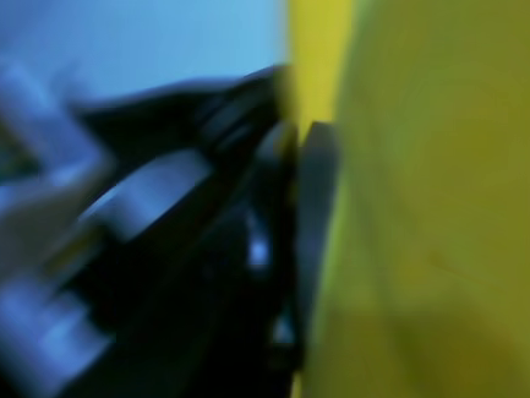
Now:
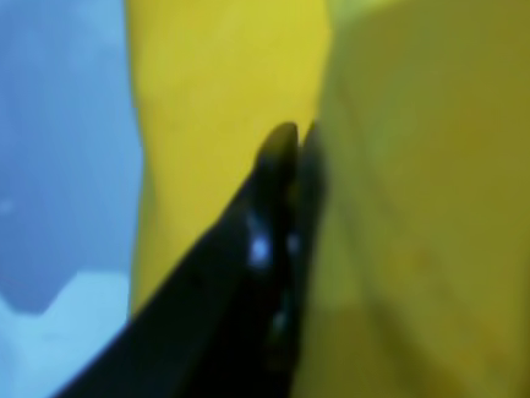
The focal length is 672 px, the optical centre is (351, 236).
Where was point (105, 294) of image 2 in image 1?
hidden
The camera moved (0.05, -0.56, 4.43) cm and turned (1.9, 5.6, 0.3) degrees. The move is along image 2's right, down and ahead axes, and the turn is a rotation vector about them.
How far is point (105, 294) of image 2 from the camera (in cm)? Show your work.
Match in image 1: hidden, so can't triangulate
Depth by eye ≈ 22.3 cm
